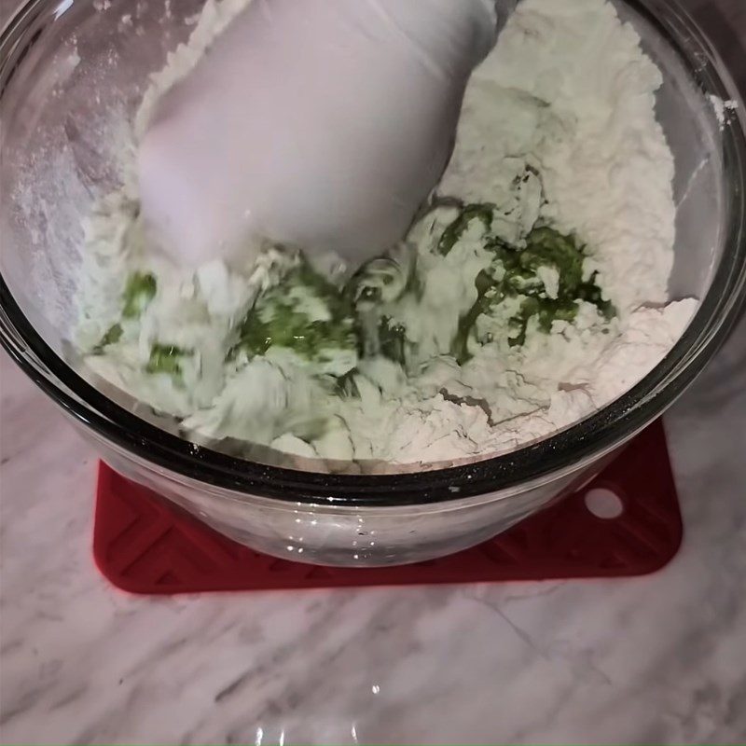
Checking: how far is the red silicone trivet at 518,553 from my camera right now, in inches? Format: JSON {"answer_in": 17}
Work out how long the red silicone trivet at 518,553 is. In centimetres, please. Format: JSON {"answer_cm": 18}
